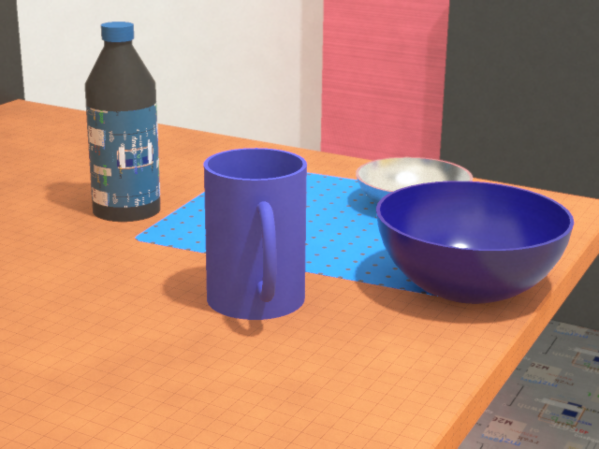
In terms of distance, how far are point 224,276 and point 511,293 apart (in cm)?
22.3

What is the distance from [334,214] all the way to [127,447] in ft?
1.407

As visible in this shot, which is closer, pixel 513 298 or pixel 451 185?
pixel 513 298

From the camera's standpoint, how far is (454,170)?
3.537 ft

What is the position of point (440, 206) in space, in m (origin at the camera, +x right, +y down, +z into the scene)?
(0.123, -0.016, 0.932)

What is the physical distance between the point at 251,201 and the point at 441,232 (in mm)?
216

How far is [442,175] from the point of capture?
108.8 cm

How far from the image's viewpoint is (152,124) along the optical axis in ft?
3.264

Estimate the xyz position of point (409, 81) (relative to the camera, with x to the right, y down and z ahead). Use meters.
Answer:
(0.290, -0.377, 2.807)

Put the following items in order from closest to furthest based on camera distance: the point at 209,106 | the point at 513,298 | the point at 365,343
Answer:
the point at 365,343
the point at 513,298
the point at 209,106

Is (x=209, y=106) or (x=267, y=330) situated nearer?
(x=267, y=330)

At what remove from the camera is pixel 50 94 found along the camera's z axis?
10.262ft

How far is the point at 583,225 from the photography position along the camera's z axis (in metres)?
1.015

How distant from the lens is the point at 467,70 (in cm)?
244.2

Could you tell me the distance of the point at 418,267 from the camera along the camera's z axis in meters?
0.818

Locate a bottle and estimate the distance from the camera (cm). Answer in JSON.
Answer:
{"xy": [122, 130], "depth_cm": 97.7}

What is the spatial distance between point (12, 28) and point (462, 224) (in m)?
0.737

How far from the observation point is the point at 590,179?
7.824ft
